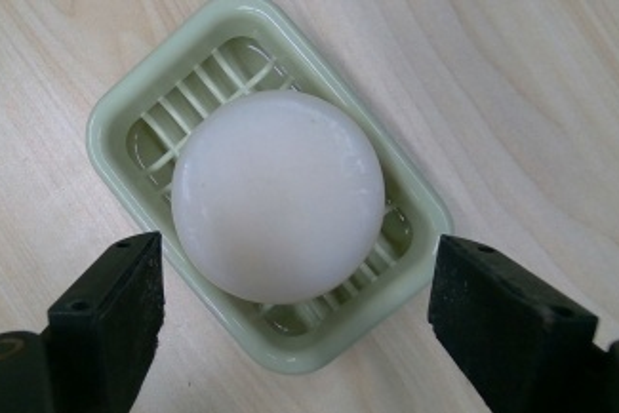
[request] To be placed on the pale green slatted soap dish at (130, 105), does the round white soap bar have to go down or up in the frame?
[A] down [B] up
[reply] B
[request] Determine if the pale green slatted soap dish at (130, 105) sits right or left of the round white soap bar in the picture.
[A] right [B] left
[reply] B
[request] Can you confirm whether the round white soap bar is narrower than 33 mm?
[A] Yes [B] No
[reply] B
